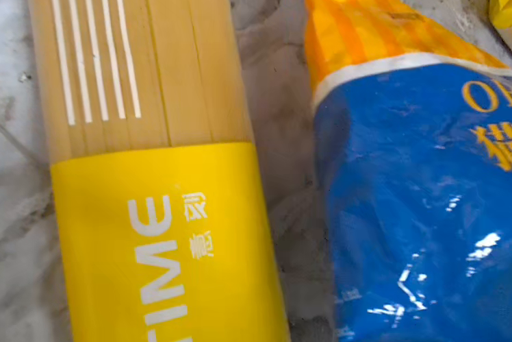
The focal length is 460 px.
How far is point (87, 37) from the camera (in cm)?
16.1
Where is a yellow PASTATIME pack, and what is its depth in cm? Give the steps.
Location: (149, 93)
Edges: (49, 154), (251, 125)
Apparent span = √((251 - 49)² + (154 - 125)²) = 204 px
Actual span ≈ 8.0 cm
Depth = focal length × actual span / apparent span = 460 × 8.0 / 204 = 18.0 cm
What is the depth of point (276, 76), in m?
0.23
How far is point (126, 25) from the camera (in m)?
0.17
